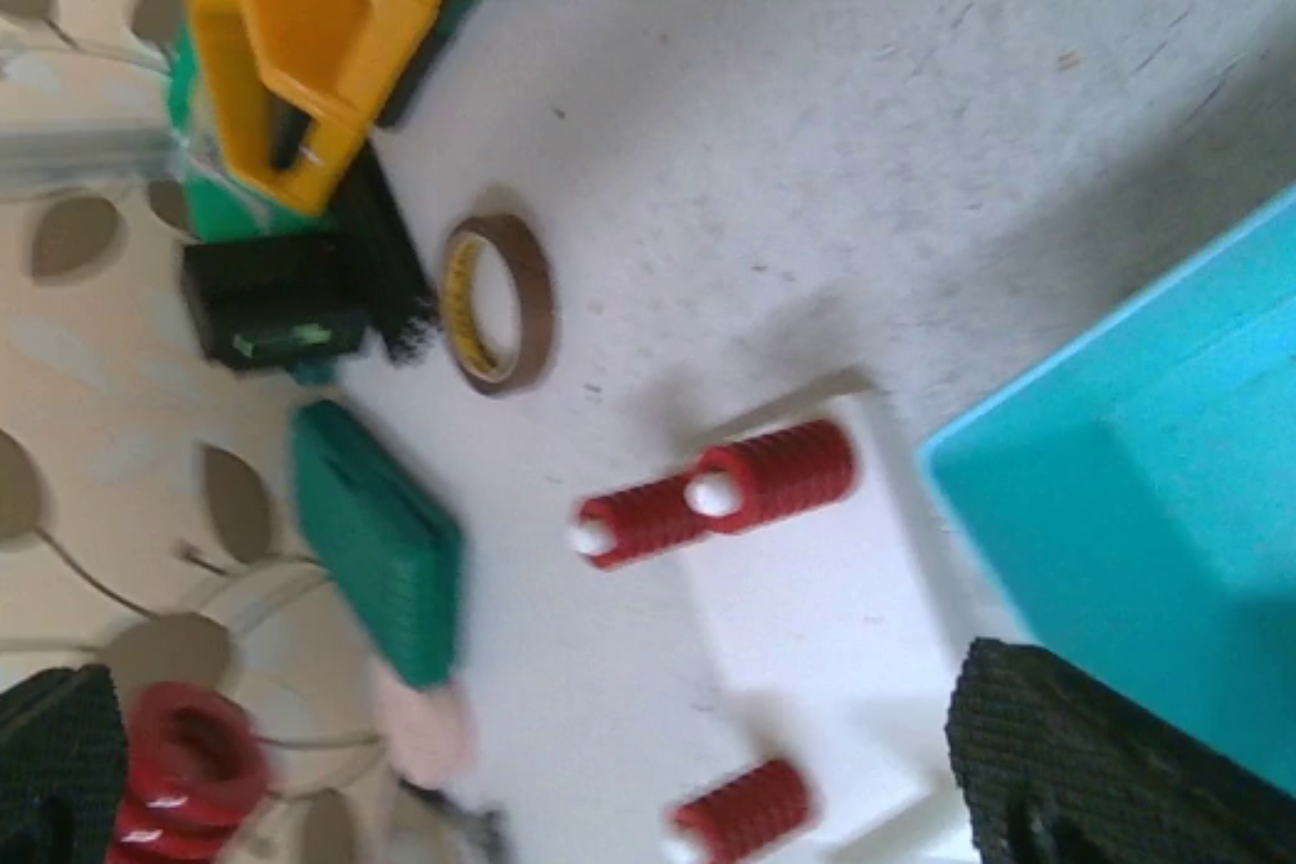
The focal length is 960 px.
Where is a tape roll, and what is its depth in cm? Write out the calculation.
Location: (507, 238)
Opposite edges: (485, 218), (510, 394)
Apparent size = sqrt((510 - 485)**2 + (394 - 218)**2) = 178 px
True size ~ 9.4 cm
Depth = focal length * true size / apparent size = 960 * 9.4 / 178 = 50.7 cm
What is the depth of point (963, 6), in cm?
28.3
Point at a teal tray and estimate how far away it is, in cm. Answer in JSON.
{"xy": [1126, 487], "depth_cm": 25.3}
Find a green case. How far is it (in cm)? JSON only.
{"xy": [386, 541], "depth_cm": 62.4}
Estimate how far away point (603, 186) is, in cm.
44.4
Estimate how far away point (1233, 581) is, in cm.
24.3
